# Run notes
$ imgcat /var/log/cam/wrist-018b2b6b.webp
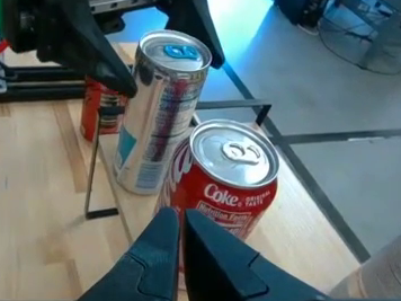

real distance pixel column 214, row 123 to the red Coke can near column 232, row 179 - 4.7 cm
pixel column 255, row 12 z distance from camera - 346.3 cm
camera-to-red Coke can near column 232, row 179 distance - 20.2 cm
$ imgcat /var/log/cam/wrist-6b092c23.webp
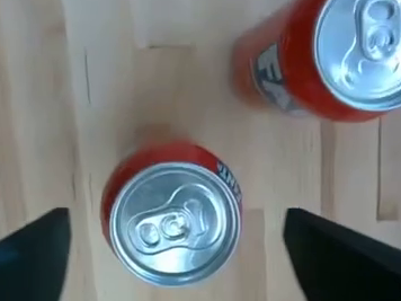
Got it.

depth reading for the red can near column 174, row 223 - 15.3 cm
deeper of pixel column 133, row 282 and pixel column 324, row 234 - pixel column 133, row 282
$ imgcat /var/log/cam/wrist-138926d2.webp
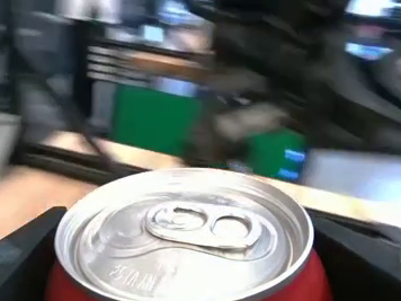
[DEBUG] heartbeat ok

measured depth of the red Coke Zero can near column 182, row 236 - 7.8 cm
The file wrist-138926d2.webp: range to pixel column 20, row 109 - 65.0 cm
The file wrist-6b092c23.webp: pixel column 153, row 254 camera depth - 15.3 cm
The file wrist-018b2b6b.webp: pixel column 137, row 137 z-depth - 28.5 cm
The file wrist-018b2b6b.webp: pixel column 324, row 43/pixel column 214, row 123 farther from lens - pixel column 324, row 43
